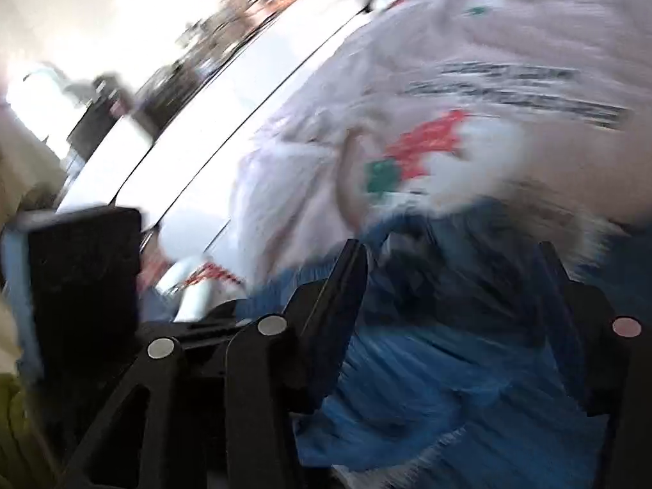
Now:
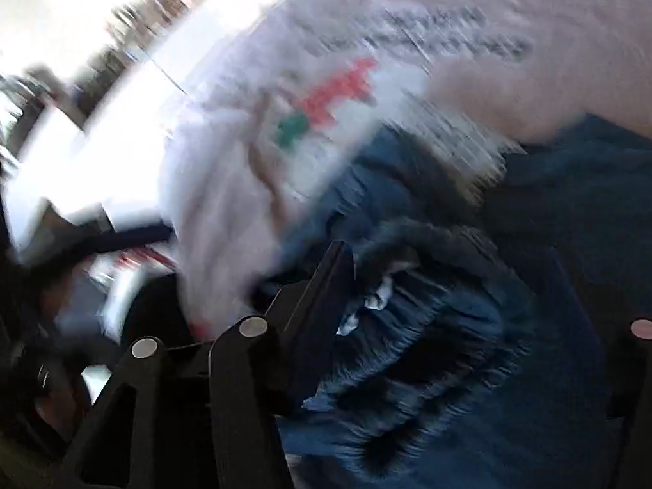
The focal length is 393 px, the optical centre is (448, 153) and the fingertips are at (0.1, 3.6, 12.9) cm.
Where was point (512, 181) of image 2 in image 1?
[613, 263]
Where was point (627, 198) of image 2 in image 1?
out of view
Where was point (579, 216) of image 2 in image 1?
out of view
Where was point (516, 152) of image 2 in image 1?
[617, 234]
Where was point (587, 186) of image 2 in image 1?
out of view
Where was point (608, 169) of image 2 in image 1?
out of view
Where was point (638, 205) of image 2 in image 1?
out of view
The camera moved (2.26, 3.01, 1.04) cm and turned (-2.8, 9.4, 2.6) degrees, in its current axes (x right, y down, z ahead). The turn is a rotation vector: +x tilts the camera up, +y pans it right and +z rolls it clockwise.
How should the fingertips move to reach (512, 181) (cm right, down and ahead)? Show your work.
In image 1: (613, 263)
Lens distortion: too large to triangulate
Estimated depth ≈ 18.3 cm
Right of the camera = (x - centre x) · depth / focal length = (512 - 448) · 18.3 / 393 = 3.0 cm
Down from the camera = (y - centre y) · depth / focal length = (181 - 153) · 18.3 / 393 = 1.3 cm
Offset = (right, down, depth) - fingertips = (3.0, 1.3, 18.3) - (0.1, 3.6, 12.9) = (2.9, -2.3, 5.4) cm
Between the fingers? no
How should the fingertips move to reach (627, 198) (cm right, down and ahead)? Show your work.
In image 1: out of view, so can't triangulate
Estimated depth ≈ 15.2 cm
Right of the camera ≈ 7.5 cm
Down from the camera ≈ 1.9 cm
Offset = (right, down, depth) - fingertips = (7.5, 1.9, 15.2) - (0.1, 3.6, 12.9) = (7.4, -1.7, 2.3) cm
Between the fingers? no
